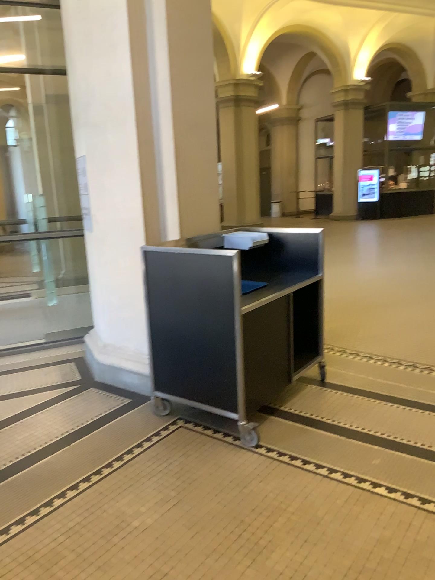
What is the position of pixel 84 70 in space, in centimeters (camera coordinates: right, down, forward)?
(-98, -158, 357)

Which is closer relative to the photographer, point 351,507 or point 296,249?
point 351,507

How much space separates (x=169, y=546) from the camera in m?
2.13

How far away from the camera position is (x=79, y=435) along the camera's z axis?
3.11 m

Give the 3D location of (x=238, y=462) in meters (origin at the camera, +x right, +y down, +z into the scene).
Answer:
(0.12, 1.02, 2.75)

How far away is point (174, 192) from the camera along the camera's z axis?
11.7ft

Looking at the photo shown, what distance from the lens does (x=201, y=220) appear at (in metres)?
3.82

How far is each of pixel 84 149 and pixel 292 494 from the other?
285cm

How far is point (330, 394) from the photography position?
11.6 feet

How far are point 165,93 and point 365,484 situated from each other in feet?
9.19

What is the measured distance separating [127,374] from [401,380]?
2.13 metres

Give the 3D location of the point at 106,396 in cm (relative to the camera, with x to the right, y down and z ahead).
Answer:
(-84, 86, 369)

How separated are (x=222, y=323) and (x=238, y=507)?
3.26 feet

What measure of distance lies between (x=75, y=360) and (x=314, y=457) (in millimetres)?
2591

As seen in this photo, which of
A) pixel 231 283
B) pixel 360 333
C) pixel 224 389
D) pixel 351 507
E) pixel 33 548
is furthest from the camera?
pixel 360 333

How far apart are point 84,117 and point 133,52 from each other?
63 cm

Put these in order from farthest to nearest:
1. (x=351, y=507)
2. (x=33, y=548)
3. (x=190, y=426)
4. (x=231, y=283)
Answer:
(x=190, y=426) → (x=231, y=283) → (x=351, y=507) → (x=33, y=548)

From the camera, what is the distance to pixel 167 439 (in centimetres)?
302

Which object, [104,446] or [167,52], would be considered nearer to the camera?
[104,446]

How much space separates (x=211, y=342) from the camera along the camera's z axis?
9.64 feet

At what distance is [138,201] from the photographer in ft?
11.6

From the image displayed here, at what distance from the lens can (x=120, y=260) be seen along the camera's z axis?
3.74m

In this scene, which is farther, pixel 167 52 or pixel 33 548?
pixel 167 52
